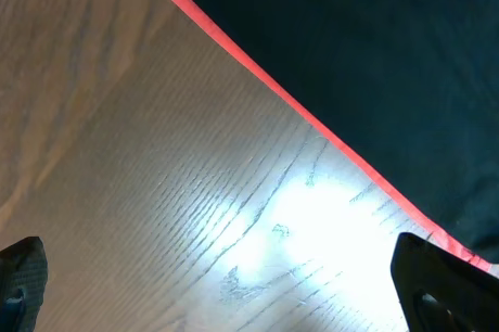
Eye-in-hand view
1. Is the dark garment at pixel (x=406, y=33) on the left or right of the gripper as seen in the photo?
right
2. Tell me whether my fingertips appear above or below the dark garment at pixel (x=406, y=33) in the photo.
below
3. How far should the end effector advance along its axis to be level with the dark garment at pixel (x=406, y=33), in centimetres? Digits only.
19.9
